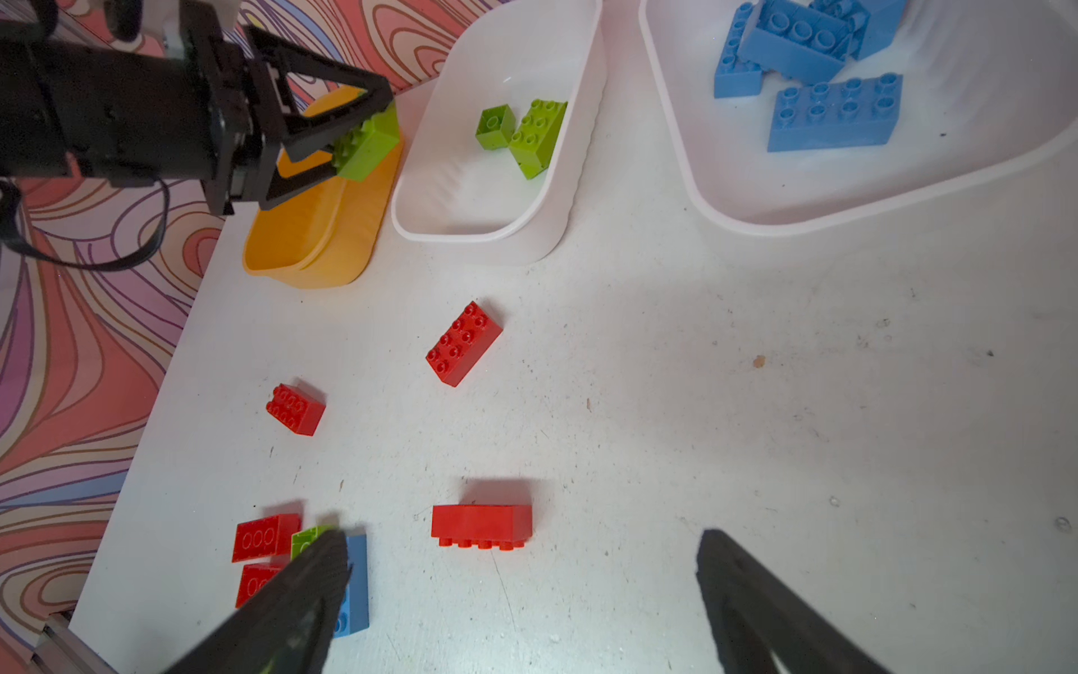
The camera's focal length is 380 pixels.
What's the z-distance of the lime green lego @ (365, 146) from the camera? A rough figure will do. It's 259 mm away.
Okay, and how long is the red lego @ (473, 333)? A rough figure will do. It measures roughly 63 mm.
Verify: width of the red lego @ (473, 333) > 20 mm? yes
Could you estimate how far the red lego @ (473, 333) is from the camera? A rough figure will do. About 316 mm.
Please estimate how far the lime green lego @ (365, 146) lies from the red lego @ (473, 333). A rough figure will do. Approximately 149 mm.
